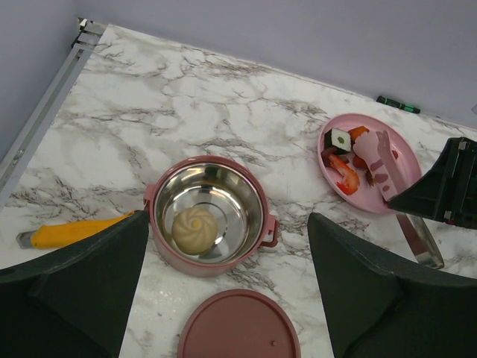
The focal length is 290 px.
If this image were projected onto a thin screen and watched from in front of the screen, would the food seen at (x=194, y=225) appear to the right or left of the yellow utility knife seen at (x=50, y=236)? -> Right
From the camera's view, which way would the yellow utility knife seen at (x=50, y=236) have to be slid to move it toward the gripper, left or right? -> Right
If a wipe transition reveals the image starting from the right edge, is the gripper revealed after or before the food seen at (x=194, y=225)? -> Before
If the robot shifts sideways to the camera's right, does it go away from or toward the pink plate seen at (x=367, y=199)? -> Toward
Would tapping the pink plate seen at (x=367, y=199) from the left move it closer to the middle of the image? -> No
